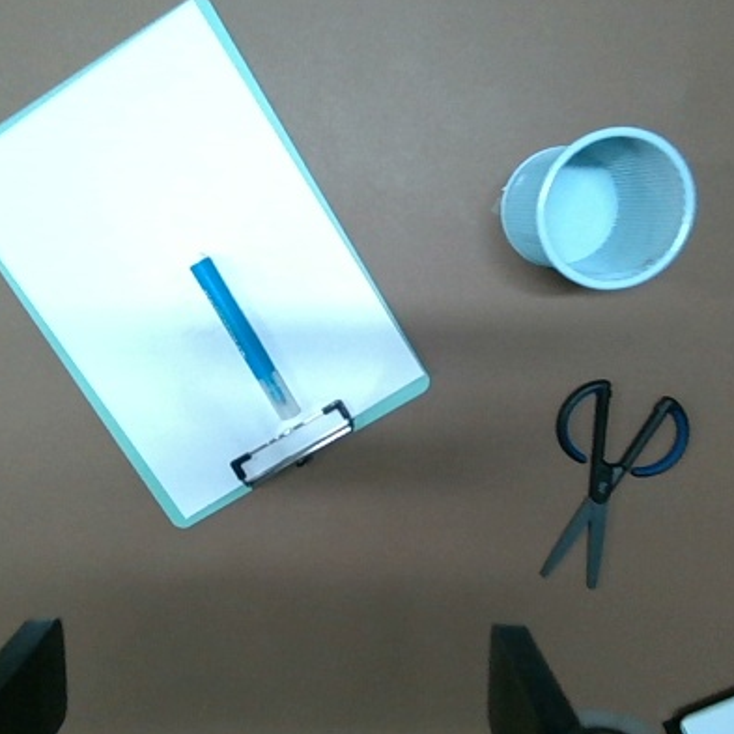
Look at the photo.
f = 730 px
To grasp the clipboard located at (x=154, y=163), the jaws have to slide left.
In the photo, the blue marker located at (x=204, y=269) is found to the left of the gripper.
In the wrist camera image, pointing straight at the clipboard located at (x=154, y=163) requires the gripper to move up.
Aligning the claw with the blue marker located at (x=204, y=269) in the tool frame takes 7.3 centimetres to the left and 9.6 centimetres up.
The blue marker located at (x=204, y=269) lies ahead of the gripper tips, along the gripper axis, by 34.5 centimetres.
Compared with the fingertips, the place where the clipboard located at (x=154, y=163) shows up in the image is higher.
